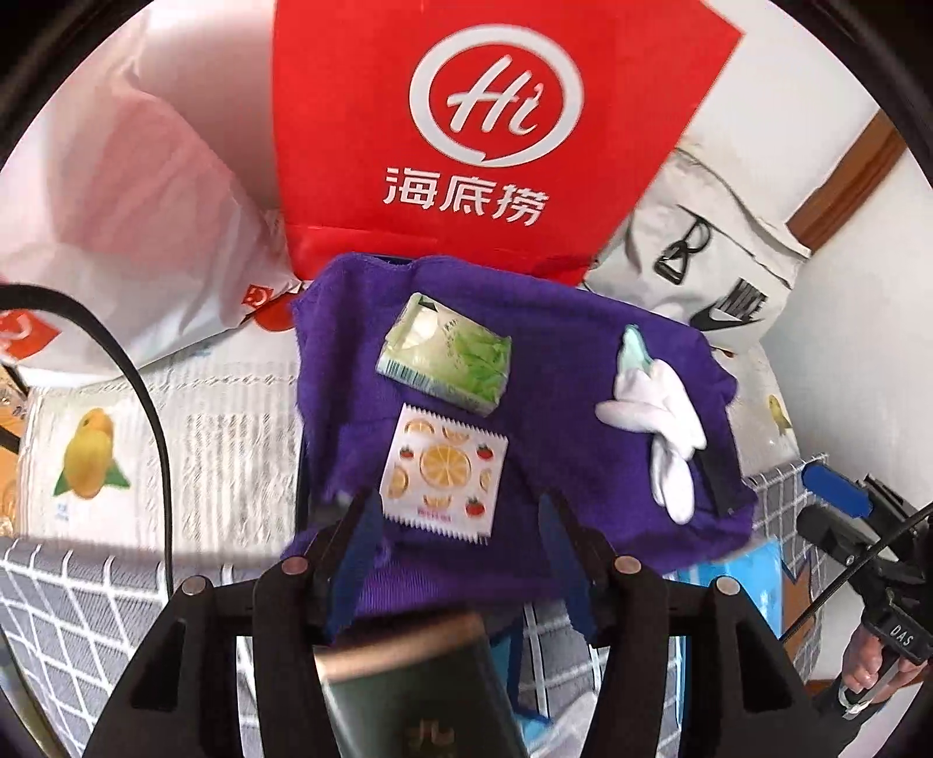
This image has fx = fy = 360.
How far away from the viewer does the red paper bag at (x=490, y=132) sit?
5.7 inches
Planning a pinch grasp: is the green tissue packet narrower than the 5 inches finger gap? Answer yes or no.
Yes
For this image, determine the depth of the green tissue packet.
8.0 inches
